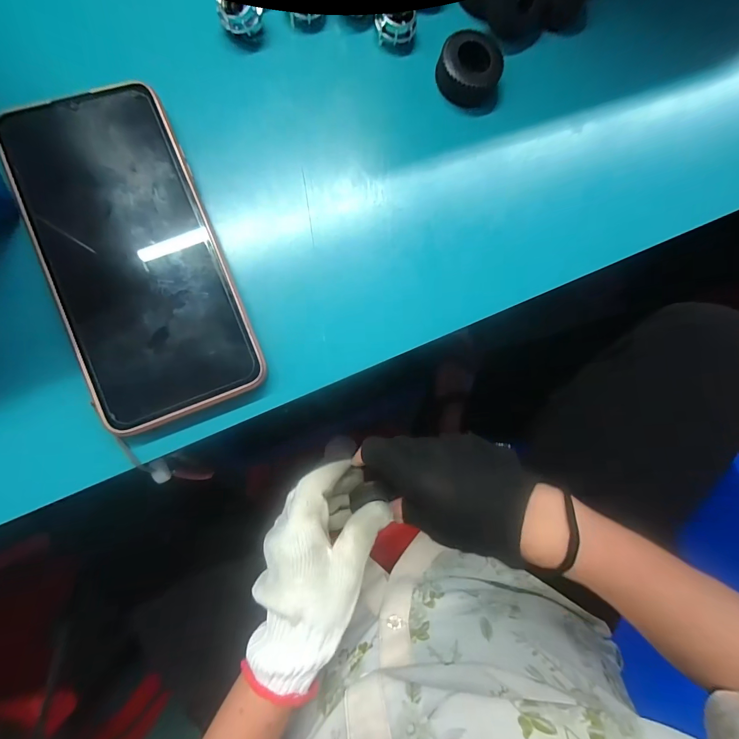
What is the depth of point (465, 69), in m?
0.22
